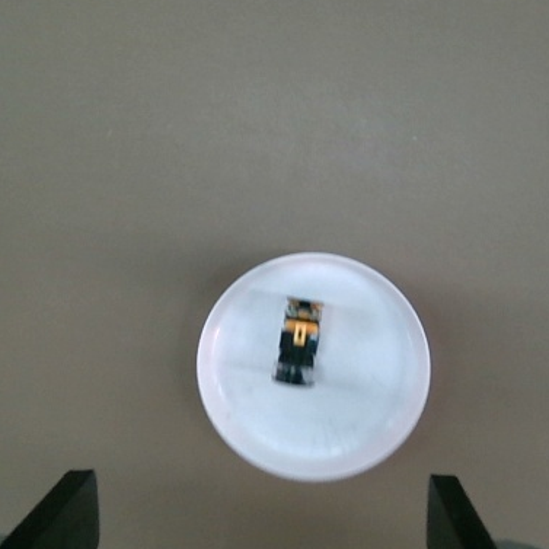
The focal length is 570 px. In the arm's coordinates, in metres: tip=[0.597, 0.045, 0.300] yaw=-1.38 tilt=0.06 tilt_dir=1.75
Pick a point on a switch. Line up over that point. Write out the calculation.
Switch: at (302, 341)
Spot straight below the gripper: (308, 317)
Gap right in the image ~ -0.006 m
Gap up in the image ~ -0.019 m
Image right, in the arm's axes = (cos(yaw), sin(yaw)) = (cos(-1.38), sin(-1.38)) = (0.190, -0.982)
Image up, in the arm's axes = (-sin(yaw), cos(yaw)) = (0.982, 0.190)
Move = gap right * image right + gap up * image up = -0.006 * (0.190, -0.982) + (-0.019) * (0.982, 0.190) = (-0.020, 0.002) m
Target = tip + move = (0.597, 0.045) + (-0.020, 0.002) = (0.577, 0.047) m
Length of the move = sqrt((-0.020)**2 + 0.002**2) = 0.02010 m
Lined up before the move (within 0.02 m)? 0.02010 >= 0.02, so no
